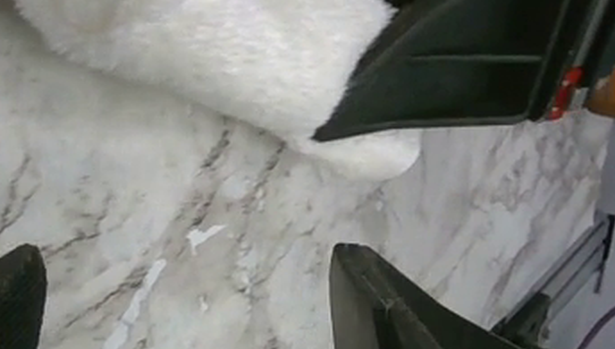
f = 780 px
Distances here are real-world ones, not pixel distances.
Distance (the point at (458, 231), the point at (539, 110)): 20.6 cm.
the point at (539, 110) distance to camera: 26.9 cm.
the point at (252, 81)/the point at (526, 61) farther from lens: The point at (526, 61).
